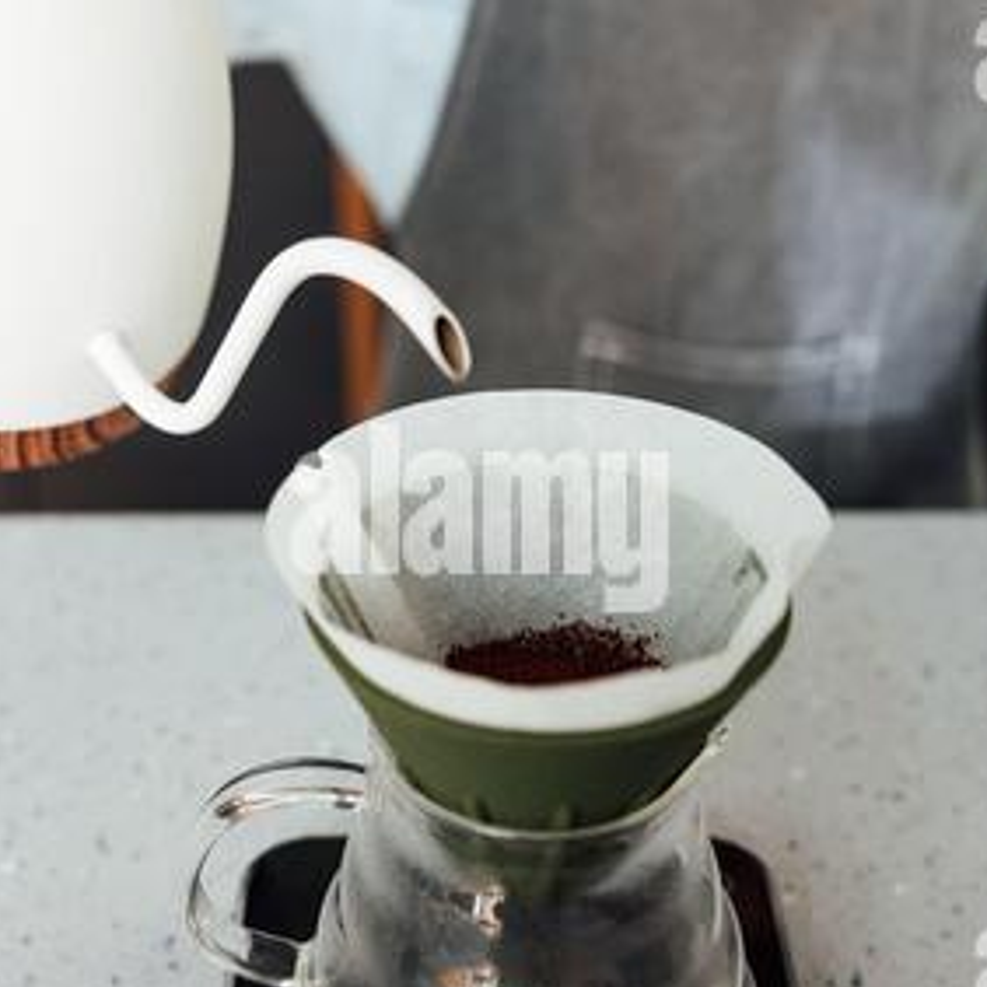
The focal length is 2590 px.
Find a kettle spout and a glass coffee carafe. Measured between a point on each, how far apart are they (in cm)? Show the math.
Kettle spout: at (264, 316), depth ≈ 58.5 cm
Glass coffee carafe: at (484, 918), depth ≈ 60.6 cm
Difference across the image ≈ 14.7 cm
Depth difference = 60.6 - 58.5 = 2.1 cm
Distance = sqrt(difference across the image^2 + depth difference^2) = sqrt(14.7^2 + 2.1^2) = 14.8 cm
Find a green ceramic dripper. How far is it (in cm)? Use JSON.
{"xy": [456, 512], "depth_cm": 61.1}
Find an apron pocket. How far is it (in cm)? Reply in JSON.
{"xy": [750, 390], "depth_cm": 116.5}
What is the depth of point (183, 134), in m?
0.584
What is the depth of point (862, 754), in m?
0.847
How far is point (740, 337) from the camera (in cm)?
115.4
